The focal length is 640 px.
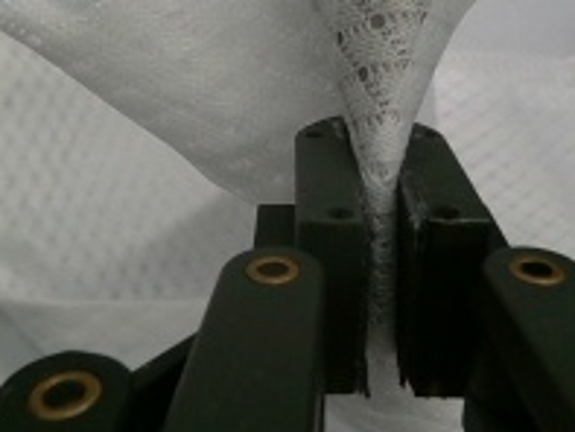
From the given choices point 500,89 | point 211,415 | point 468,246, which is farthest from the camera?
point 500,89

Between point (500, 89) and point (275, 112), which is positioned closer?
point (275, 112)

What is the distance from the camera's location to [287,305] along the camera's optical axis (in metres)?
0.070

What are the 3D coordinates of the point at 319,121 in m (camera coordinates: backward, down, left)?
(-0.125, -0.019, -0.006)

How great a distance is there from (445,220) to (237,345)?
33 millimetres

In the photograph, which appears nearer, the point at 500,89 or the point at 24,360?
the point at 24,360

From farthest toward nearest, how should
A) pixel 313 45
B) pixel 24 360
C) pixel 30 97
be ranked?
pixel 30 97 → pixel 24 360 → pixel 313 45

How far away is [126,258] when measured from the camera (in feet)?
0.628

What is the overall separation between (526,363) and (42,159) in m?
0.169

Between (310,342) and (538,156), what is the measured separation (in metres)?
0.238

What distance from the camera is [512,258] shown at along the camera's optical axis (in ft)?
0.256

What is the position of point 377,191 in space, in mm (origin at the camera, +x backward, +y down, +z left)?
(-95, -4, -14)

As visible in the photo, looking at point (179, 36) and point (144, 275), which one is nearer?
point (179, 36)

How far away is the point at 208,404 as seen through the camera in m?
0.057

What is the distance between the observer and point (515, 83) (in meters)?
0.292

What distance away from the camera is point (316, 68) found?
0.408ft

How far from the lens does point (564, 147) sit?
282 millimetres

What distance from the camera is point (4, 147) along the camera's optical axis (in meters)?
0.194

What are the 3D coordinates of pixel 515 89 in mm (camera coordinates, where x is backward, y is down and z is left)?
(-289, -59, -106)

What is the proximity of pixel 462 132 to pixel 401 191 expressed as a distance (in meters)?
0.185

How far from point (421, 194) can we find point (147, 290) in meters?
0.120

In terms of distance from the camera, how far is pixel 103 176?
0.201 metres

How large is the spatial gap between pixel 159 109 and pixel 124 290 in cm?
6.8
